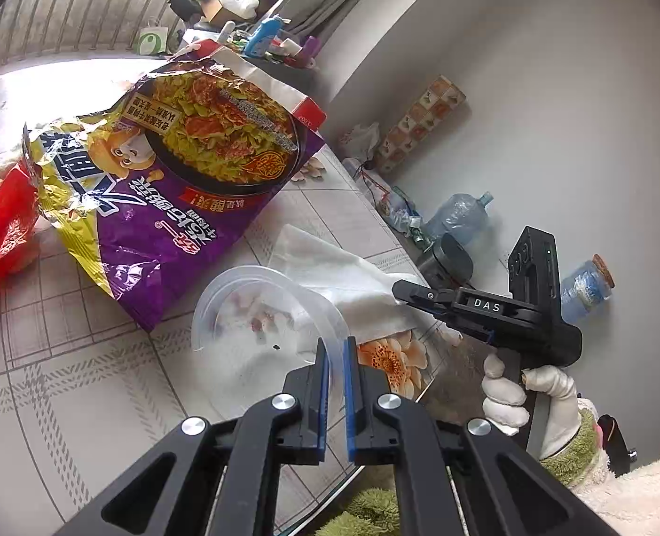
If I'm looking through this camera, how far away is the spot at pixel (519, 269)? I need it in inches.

9.5 in

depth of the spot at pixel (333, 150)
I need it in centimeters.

161.2 cm

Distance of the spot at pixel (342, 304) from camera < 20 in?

Yes

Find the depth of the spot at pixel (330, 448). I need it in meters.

0.156 m

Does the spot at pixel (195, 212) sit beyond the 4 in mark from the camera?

Yes

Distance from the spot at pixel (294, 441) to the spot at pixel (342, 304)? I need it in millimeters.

165 mm

